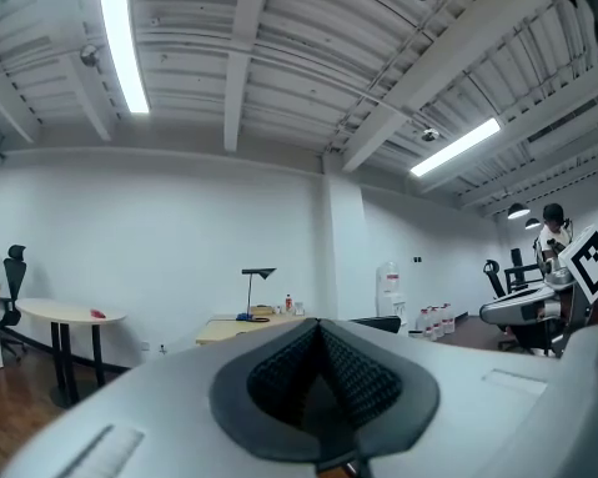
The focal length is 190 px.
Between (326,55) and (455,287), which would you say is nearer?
(326,55)

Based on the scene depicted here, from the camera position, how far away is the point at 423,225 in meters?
3.315

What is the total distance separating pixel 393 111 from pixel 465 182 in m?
3.365

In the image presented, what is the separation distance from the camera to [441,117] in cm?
183.3

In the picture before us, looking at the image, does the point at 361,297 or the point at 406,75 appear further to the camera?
the point at 361,297

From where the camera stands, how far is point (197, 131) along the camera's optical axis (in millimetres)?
2181

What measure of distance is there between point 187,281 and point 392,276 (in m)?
2.623

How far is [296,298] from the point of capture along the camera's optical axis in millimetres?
2265

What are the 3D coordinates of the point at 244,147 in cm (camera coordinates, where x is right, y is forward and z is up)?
(-77.0, 235.9, 123.7)

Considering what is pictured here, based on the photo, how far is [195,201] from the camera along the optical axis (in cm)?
211.3

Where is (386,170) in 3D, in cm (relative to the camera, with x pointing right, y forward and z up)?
(166.7, 320.7, 131.2)

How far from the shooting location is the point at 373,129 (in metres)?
1.904

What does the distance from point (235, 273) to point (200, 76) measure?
87.21 inches

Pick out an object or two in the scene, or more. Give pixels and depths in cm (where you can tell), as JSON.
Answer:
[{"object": "chair", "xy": [376, 322]}, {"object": "table", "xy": [239, 327], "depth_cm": 135.4}]

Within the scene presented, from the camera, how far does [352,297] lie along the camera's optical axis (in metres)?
2.213

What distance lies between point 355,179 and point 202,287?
252.7 cm

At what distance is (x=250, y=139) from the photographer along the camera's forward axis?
241.5 centimetres

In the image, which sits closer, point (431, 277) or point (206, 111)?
point (206, 111)
